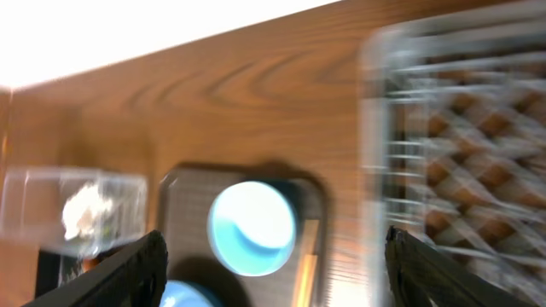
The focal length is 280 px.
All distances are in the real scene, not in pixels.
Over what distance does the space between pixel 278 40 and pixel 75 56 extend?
18.52 inches

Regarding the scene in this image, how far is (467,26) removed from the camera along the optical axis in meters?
0.249

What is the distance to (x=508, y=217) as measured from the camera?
279mm

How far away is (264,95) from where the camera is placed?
427 mm

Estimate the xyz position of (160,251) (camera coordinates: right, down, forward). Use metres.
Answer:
(-0.035, 0.032, 0.089)

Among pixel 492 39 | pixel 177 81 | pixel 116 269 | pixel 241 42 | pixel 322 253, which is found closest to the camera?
pixel 116 269

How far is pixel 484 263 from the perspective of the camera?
282mm

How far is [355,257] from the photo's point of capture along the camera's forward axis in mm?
349

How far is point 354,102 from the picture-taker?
1.199 ft

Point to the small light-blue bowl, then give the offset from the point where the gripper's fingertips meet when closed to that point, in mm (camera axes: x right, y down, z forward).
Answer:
(252,228), offset (-26, 77, 314)

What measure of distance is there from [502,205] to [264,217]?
0.279m

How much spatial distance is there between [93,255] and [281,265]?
32.2 centimetres

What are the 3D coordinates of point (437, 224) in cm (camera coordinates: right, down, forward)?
(18.5, 8.0, 30.5)

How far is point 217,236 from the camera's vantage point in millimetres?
385

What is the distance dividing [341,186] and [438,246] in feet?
0.410

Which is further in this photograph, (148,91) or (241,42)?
(148,91)

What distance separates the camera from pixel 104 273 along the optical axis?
67 millimetres

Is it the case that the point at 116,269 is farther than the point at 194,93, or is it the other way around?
the point at 194,93
